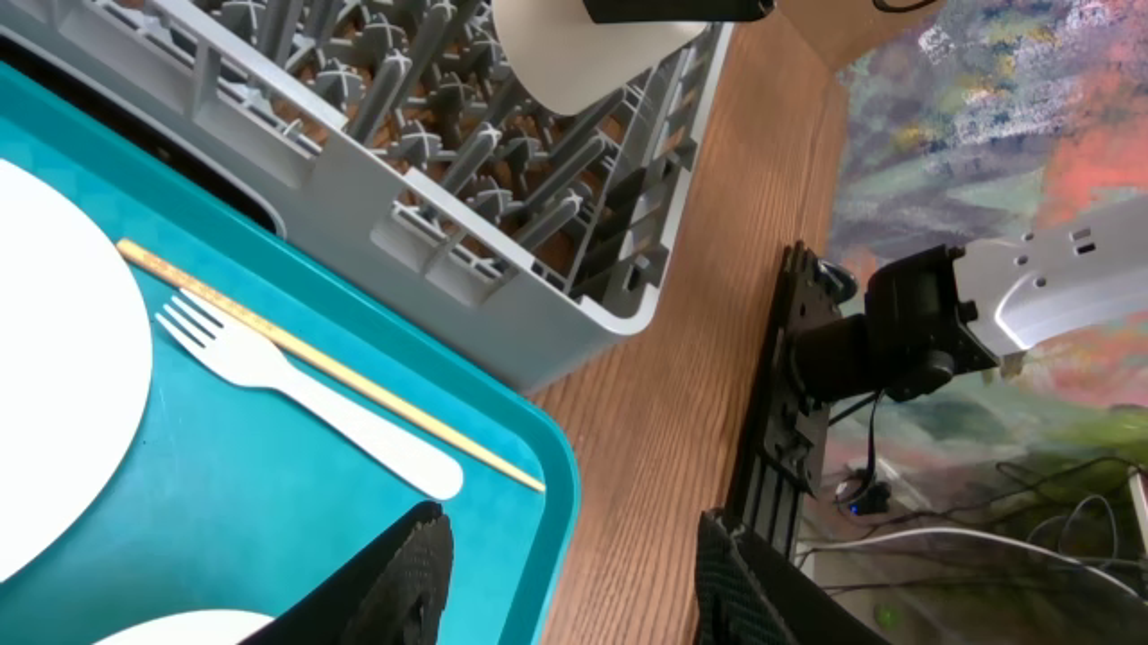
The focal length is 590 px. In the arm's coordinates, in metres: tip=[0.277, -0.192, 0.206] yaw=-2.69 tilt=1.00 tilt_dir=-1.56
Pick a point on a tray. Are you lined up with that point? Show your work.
Tray: pixel (244, 500)
Going straight down, the gripper lands at: (301, 553)
Gap right in the picture ≈ -0.027 m
Gap up in the picture ≈ 0.021 m
Picture right, in the arm's axes = (cos(yaw), sin(yaw)) = (cos(-2.69), sin(-2.69)) = (-0.900, -0.436)
Picture up, in the arm's axes = (-sin(yaw), cos(yaw)) = (0.436, -0.900)
Move = gap right × picture right + gap up × picture up = -0.027 × (-0.900, -0.436) + 0.021 × (0.436, -0.900) = (0.033, -0.007) m
Target = tip + move = (0.277, -0.192) + (0.033, -0.007) = (0.310, -0.199) m
Length of the move = √(0.033² + (-0.007)²) = 0.034 m
Lined up (within 0.02 m)? 0.034 ≥ 0.02, so no
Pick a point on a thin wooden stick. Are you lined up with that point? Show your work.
Thin wooden stick: pixel (133, 251)
Going straight down, the gripper lands at: (301, 553)
Gap right in the picture ≈ -0.093 m
Gap up in the picture ≈ 0.122 m
Picture right, in the arm's axes = (cos(yaw), sin(yaw)) = (cos(-2.69), sin(-2.69)) = (-0.900, -0.436)
Picture up, in the arm's axes = (-sin(yaw), cos(yaw)) = (0.436, -0.900)
Move = gap right × picture right + gap up × picture up = -0.093 × (-0.900, -0.436) + 0.122 × (0.436, -0.900) = (0.137, -0.069) m
Target = tip + move = (0.277, -0.192) + (0.137, -0.069) = (0.414, -0.261) m
Length of the move = √(0.137² + (-0.069)²) = 0.153 m
Lined up (within 0.02 m)? 0.153 ≥ 0.02, so no
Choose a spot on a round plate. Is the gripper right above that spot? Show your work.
Round plate: pixel (74, 319)
Going straight down, the gripper lands at: (301, 553)
Gap right in the picture ≈ -0.103 m
Gap up in the picture ≈ 0.085 m
Picture right, in the arm's axes = (cos(yaw), sin(yaw)) = (cos(-2.69), sin(-2.69)) = (-0.900, -0.436)
Picture up, in the arm's axes = (-sin(yaw), cos(yaw)) = (0.436, -0.900)
Move = gap right × picture right + gap up × picture up = -0.103 × (-0.900, -0.436) + 0.085 × (0.436, -0.900) = (0.130, -0.032) m
Target = tip + move = (0.277, -0.192) + (0.130, -0.032) = (0.407, -0.224) m
Length of the move = √(0.130² + (-0.032)²) = 0.134 m
Lined up (within 0.02 m)? 0.134 ≥ 0.02, so no
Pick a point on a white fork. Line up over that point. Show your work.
White fork: pixel (237, 352)
Going straight down, the gripper lands at: (301, 553)
Gap right in the picture ≈ -0.044 m
Gap up in the picture ≈ 0.086 m
Picture right, in the arm's axes = (cos(yaw), sin(yaw)) = (cos(-2.69), sin(-2.69)) = (-0.900, -0.436)
Picture up, in the arm's axes = (-sin(yaw), cos(yaw)) = (0.436, -0.900)
Move = gap right × picture right + gap up × picture up = -0.044 × (-0.900, -0.436) + 0.086 × (0.436, -0.900) = (0.077, -0.058) m
Target = tip + move = (0.277, -0.192) + (0.077, -0.058) = (0.354, -0.250) m
Length of the move = √(0.077² + (-0.058)²) = 0.096 m
Lined up before the move (within 0.02 m)? 0.096 ≥ 0.02, so no
